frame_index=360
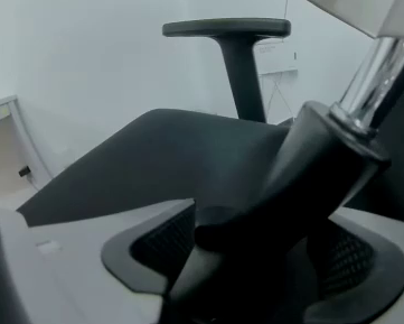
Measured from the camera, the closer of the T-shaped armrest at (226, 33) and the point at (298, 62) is the T-shaped armrest at (226, 33).
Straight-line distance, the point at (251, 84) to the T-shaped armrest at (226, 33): 96 millimetres.
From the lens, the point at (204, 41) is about 746 millimetres away.
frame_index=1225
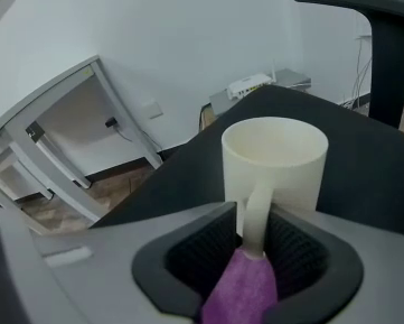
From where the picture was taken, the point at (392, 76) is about 107 millimetres away.
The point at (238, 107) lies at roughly 300 millimetres from the camera.
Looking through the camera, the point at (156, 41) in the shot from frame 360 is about 705 millimetres away.
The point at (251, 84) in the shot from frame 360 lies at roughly 260 millimetres from the camera.
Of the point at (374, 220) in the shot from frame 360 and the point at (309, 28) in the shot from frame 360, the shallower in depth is the point at (374, 220) in the shot from frame 360.
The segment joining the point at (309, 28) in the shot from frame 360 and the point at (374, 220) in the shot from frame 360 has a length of 1092 millimetres.
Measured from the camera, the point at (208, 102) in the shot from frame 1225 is 853 millimetres away.
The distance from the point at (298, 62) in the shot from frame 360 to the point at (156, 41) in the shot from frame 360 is 850 millimetres.
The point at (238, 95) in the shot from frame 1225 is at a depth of 614 millimetres.
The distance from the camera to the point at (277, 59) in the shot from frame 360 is 821 millimetres.
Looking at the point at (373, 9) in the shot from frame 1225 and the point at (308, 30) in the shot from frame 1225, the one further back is the point at (308, 30) in the shot from frame 1225.
